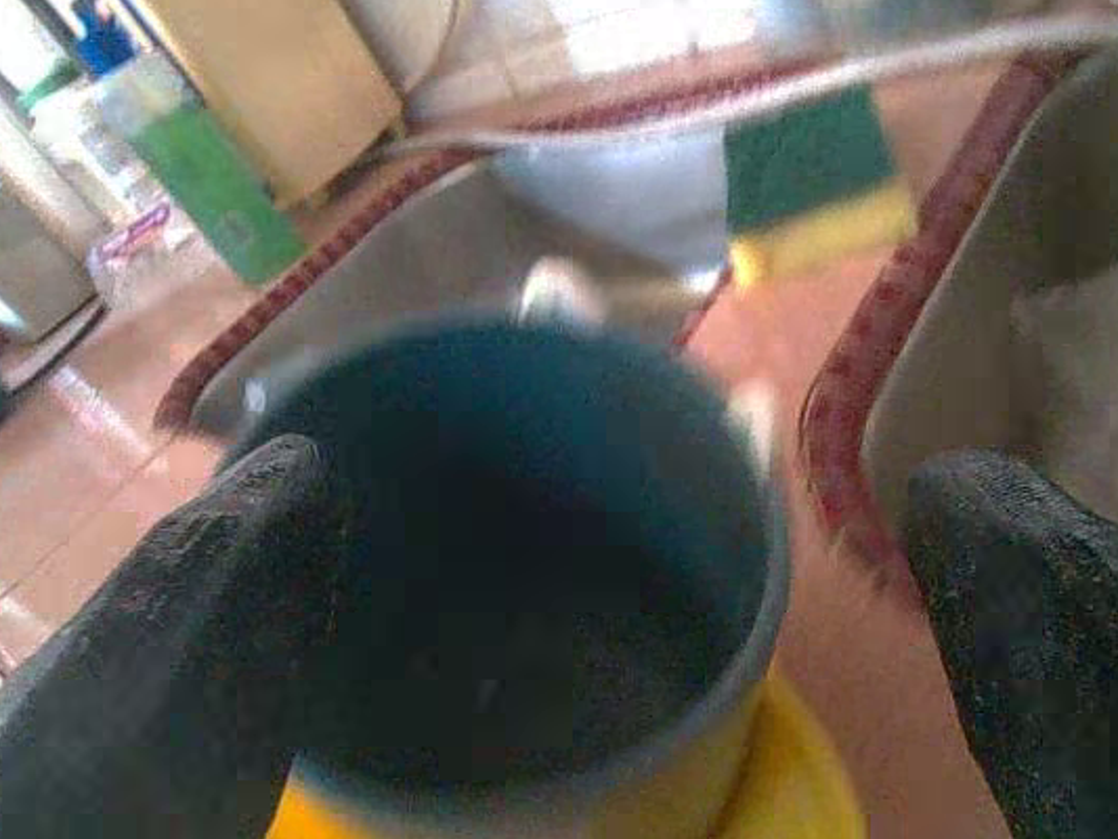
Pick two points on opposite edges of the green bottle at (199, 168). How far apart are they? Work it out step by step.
True size: about 5.5 cm
Endpoints: (170, 192), (231, 144)
Size in pixels = sqrt((231 - 170)^2 + (192 - 144)^2) = 78 px
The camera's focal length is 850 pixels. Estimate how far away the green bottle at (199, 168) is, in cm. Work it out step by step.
Depth = focal length * true size / size in pixels = 850 * 5.5 / 78 = 59.9 cm
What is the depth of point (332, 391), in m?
0.142
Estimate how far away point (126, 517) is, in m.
0.442
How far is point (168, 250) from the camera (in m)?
0.787
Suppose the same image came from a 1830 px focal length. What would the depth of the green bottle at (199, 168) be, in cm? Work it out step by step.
Depth = focal length * true size / size in pixels = 1830 * 5.5 / 78 = 129.0 cm
